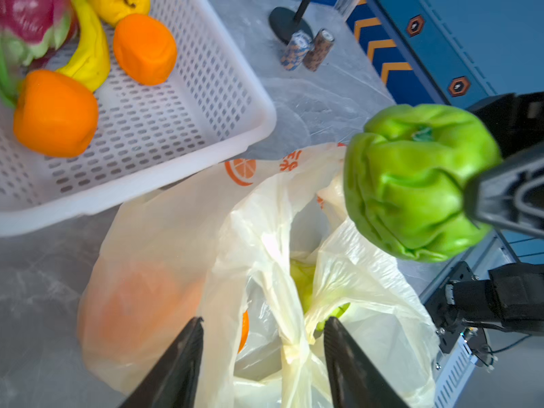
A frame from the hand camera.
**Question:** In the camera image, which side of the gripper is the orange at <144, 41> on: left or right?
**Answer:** left

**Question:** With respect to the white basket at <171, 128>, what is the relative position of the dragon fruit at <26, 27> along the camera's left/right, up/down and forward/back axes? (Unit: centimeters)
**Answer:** 10.7 to the left / 6.7 up / 8.7 back

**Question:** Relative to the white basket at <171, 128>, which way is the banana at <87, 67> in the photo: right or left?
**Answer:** left

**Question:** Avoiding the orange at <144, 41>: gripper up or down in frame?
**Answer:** down

